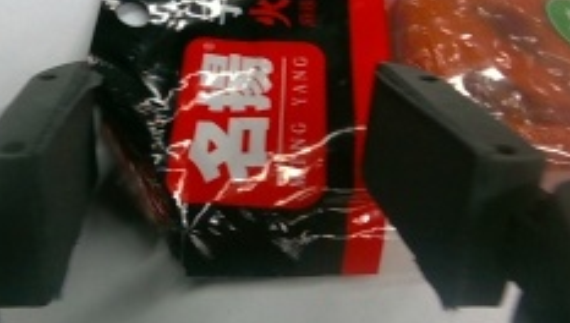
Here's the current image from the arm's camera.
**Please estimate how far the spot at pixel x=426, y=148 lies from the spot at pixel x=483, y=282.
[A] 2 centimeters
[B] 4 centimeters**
A

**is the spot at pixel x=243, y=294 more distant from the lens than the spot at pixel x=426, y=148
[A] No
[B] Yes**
B

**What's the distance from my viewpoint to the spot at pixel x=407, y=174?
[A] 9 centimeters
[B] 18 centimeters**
A

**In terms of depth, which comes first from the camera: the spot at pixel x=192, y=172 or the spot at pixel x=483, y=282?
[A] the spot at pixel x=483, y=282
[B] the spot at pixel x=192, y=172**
A

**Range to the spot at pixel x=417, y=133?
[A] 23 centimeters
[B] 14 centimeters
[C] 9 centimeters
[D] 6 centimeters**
C

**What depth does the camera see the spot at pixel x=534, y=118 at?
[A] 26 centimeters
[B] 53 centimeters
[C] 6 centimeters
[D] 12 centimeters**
D

